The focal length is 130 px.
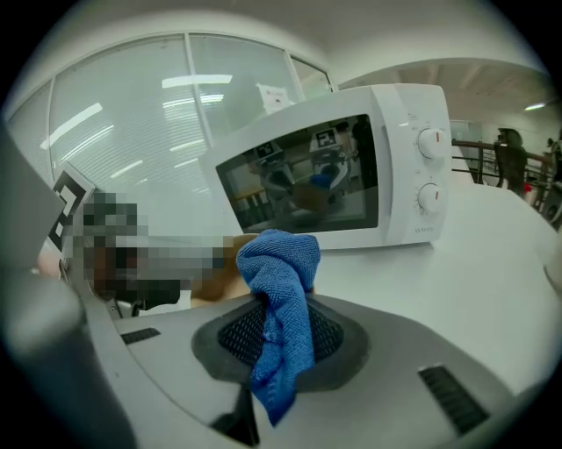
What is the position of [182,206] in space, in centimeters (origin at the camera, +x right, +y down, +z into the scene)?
(-58.3, -10.8, 64.9)

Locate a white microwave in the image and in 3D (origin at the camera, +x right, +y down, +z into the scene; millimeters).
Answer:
(325,174), at (59, -72, 178)

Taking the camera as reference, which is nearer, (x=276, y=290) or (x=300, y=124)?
(x=276, y=290)

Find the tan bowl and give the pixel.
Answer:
[214, 287]

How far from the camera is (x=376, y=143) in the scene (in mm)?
131

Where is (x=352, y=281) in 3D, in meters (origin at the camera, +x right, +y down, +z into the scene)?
(0.101, 0.082, 0.175)

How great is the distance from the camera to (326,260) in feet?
0.743

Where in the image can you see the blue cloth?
[279,262]

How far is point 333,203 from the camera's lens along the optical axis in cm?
19.4

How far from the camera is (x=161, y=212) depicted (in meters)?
0.579

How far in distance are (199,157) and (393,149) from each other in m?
0.320

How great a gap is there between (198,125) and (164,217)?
577mm

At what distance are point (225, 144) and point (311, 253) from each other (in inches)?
8.87

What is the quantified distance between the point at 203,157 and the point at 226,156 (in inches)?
2.36

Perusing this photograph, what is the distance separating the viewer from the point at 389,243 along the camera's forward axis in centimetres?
18.2

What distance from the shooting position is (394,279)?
5.82 inches

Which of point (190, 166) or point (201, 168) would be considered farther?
point (190, 166)

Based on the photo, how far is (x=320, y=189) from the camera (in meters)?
0.191

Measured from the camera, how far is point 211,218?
77.0cm

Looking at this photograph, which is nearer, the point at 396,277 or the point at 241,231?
the point at 396,277
